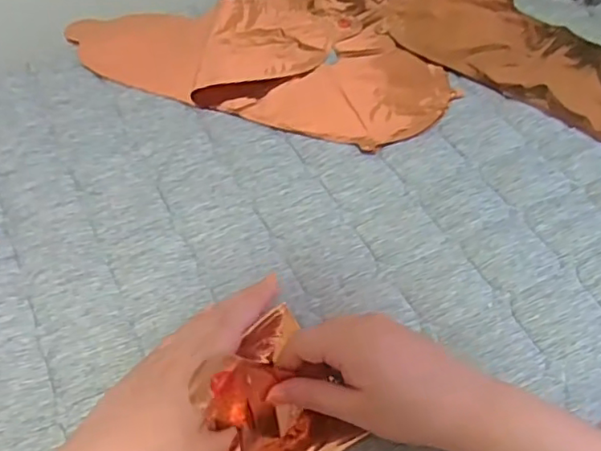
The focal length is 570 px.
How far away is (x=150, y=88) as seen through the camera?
0.615m

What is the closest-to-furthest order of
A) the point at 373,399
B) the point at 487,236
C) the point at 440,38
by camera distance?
the point at 373,399 → the point at 487,236 → the point at 440,38

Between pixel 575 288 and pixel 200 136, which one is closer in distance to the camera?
pixel 575 288

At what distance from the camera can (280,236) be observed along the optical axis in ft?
1.606

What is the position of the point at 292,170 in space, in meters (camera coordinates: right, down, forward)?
(-0.006, -0.048, 0.533)

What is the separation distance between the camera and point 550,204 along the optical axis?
19.11 inches

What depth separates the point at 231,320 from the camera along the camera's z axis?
0.379 meters

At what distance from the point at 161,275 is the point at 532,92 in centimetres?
38.8

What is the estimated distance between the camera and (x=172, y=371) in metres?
0.377

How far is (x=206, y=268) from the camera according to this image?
0.475m

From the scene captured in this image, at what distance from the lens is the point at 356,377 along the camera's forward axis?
33.5 centimetres

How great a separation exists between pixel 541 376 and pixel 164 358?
0.266 m

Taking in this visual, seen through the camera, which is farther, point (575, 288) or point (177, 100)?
point (177, 100)

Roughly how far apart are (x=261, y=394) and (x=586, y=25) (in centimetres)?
53.4

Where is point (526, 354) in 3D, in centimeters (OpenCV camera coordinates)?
(16.5, 9.4, 40.0)

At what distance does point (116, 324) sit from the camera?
1.459ft

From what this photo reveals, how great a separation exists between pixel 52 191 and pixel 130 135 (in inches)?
3.62

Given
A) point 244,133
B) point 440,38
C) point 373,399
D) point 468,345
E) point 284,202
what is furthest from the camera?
point 440,38

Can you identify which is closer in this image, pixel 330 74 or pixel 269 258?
pixel 269 258

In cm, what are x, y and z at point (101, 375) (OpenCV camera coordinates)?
(-14.5, 11.1, 41.8)

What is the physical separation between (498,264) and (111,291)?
311mm

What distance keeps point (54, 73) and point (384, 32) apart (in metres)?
0.352

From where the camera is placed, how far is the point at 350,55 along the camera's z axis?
2.038ft
